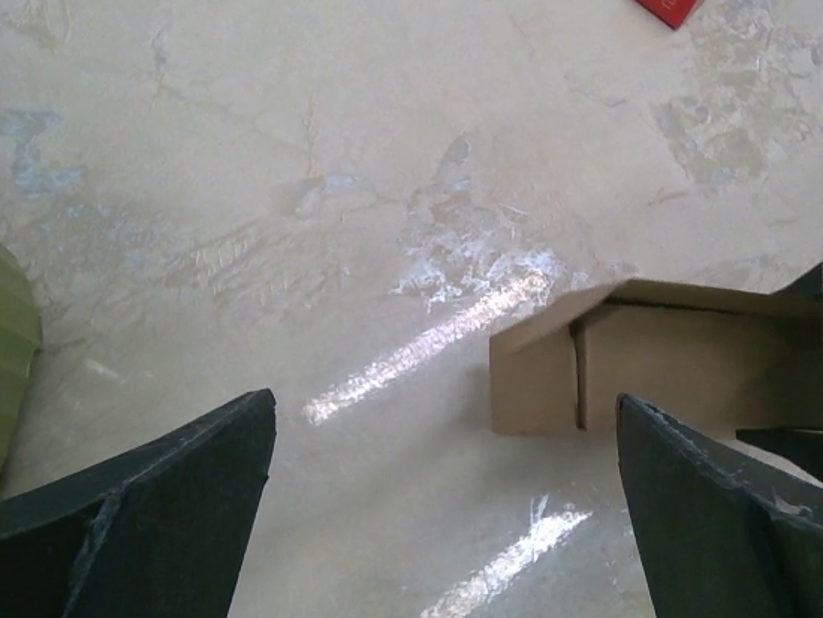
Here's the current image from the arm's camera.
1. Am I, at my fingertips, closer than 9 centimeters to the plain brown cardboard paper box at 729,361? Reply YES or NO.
NO
